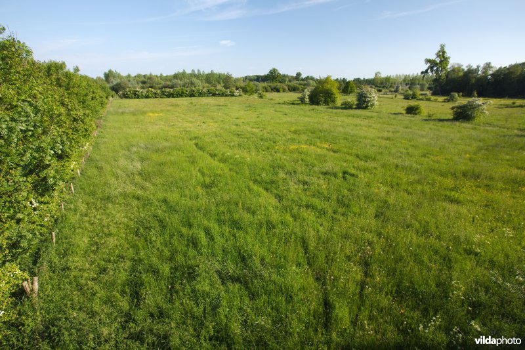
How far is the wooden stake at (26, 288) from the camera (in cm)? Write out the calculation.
Endpoints: (24, 280), (29, 295)
True size ≈ 32.4 cm
Size in pixels = √((29 - 24)² + (295 - 280)²) = 16 px
Focal length ≈ 220 px
Distance from the camera = focal length · true size / size in pixels = 220 · 32.4 / 16 = 445.5 cm
